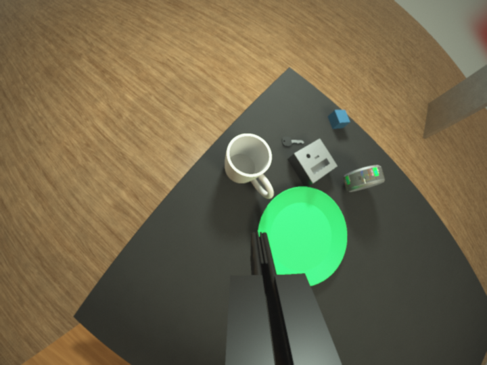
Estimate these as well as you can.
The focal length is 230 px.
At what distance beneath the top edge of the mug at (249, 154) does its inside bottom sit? about 7 centimetres
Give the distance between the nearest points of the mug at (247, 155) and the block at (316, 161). about 6 centimetres
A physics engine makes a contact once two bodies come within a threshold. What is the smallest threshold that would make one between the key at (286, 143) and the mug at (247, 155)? about 7 centimetres
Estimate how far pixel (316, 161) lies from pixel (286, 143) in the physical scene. about 7 centimetres
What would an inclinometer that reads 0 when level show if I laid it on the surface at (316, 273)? about 30°
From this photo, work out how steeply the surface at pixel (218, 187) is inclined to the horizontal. about 0°
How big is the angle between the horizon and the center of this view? about 72°
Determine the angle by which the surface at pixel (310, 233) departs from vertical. about 90°
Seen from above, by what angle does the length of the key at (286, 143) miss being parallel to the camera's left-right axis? about 3°
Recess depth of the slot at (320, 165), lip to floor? about 1 centimetre
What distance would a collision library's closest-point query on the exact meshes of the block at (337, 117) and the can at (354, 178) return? about 11 centimetres
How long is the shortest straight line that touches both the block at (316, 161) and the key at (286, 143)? about 1 centimetre
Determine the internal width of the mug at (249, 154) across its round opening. about 6 centimetres
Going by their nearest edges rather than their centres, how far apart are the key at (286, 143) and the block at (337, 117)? about 9 centimetres
